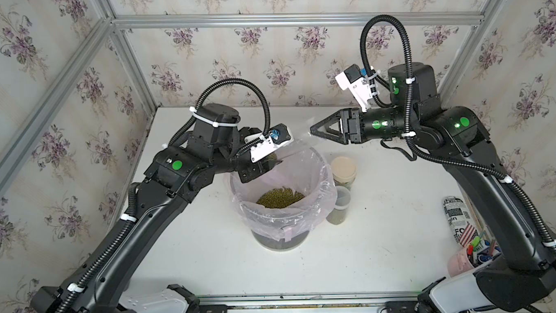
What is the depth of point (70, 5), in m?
0.800
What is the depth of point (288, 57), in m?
1.112
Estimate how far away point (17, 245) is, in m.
0.643
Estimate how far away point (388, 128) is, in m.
0.539
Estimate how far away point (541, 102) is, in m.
0.800
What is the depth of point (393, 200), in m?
0.971
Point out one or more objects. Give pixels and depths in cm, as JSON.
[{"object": "jar with beige lid", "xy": [344, 173], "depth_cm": 85.6}, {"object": "mung beans in bin", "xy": [278, 198], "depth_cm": 93.3}, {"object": "mesh bin with plastic bag", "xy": [281, 207], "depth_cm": 66.1}, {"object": "pink pen holder cup", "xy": [460, 260], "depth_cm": 76.2}, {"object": "open clear jar", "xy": [338, 216], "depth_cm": 92.1}]
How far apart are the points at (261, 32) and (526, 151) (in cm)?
88.8
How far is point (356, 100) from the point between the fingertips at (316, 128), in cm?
10.6
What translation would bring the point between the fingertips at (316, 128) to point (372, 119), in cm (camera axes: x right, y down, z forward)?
9.5, -1.5, -7.6
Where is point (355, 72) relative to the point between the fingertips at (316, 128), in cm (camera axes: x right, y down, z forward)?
6.8, -10.5, -5.5
